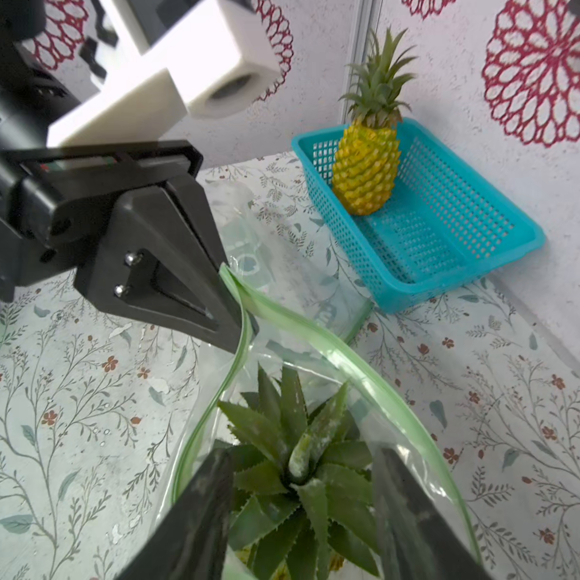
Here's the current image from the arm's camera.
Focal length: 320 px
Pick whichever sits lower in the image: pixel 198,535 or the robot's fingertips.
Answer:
Pixel 198,535
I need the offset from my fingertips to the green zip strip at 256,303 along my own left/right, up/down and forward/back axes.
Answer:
Left 2.3 cm, up 1.1 cm, forward 7.2 cm
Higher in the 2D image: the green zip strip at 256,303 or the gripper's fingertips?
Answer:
The green zip strip at 256,303
